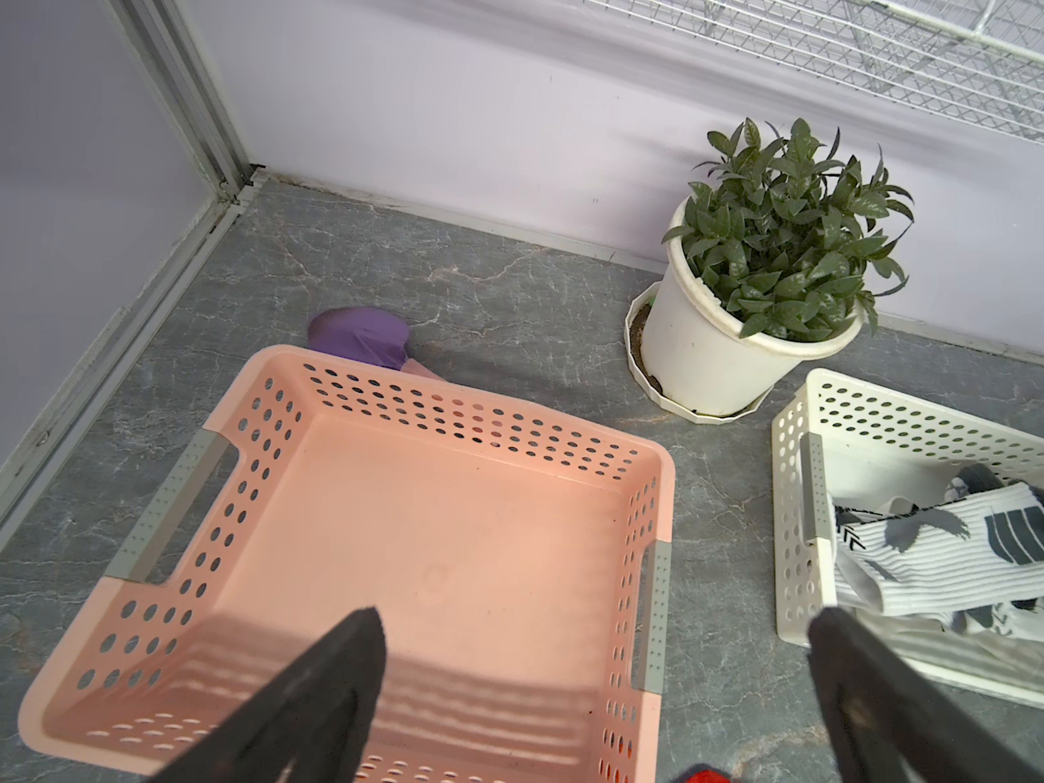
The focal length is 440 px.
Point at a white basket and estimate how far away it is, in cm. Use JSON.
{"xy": [866, 444], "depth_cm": 46.1}
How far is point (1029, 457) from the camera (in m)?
0.418
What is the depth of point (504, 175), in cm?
48.4
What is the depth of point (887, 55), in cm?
23.8
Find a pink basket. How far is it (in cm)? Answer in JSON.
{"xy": [436, 501], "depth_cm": 35.0}
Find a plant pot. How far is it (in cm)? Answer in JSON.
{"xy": [714, 370], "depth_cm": 36.9}
